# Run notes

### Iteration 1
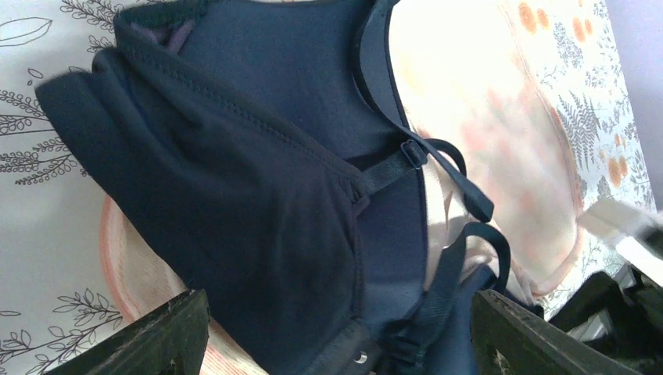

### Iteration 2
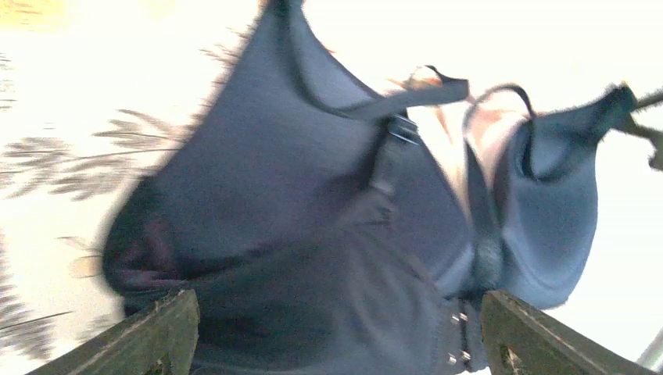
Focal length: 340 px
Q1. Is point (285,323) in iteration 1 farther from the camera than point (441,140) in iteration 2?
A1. Nope

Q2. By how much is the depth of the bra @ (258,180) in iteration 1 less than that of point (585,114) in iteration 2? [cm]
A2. 10.5cm

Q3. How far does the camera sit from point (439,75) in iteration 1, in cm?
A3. 25.9cm

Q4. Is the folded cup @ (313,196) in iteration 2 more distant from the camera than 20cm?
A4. Nope

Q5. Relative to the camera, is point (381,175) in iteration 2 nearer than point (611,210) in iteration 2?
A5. Yep

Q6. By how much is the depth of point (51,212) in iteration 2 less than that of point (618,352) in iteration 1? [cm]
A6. 10.8cm

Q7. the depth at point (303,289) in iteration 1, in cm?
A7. 13.5cm

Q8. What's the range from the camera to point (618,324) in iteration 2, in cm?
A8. 34.0cm

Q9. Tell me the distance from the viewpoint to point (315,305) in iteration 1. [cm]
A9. 13.6cm

